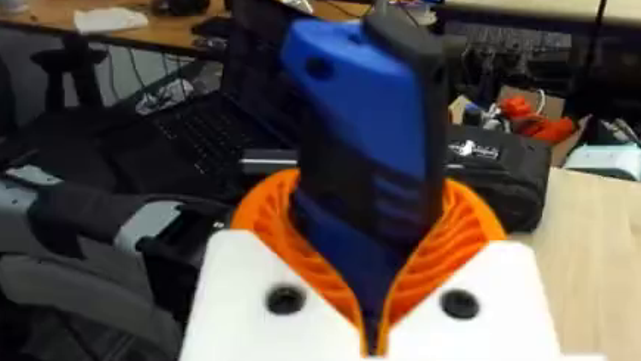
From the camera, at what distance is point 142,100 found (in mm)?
3075

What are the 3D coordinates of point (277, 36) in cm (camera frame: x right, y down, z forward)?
(-6.9, -23.6, 87.3)

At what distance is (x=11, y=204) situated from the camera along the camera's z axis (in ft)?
1.49

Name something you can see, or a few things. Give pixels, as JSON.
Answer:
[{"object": "screwdriver", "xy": [370, 151]}]

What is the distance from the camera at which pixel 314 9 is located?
1.95m

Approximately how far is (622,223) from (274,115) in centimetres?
56.1

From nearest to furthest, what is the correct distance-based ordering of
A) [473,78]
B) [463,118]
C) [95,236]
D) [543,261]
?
[95,236] → [543,261] → [463,118] → [473,78]

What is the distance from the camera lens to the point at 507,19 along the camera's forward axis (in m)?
2.10

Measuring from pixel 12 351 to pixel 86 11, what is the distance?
3.757 feet

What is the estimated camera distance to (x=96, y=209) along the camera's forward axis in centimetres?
44.3

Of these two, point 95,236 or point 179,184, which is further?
point 179,184

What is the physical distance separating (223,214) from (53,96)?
1.82 metres

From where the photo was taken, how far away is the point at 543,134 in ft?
3.67

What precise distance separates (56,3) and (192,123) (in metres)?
1.38

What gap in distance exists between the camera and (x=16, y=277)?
0.49 m

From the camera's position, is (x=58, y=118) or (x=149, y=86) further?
(x=149, y=86)

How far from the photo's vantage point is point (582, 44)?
106.13 inches

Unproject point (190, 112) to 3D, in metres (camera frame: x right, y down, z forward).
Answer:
(-0.243, -0.128, 1.026)
